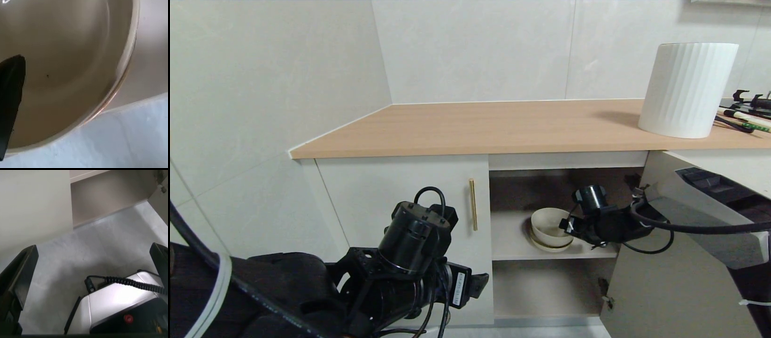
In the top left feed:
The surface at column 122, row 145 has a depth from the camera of 0.62 metres.
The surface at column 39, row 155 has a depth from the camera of 0.69 metres.
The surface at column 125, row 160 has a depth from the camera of 0.61 metres.
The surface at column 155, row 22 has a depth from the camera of 0.20 metres.
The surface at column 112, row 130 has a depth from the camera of 0.62 metres.
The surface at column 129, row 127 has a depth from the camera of 0.61 metres.
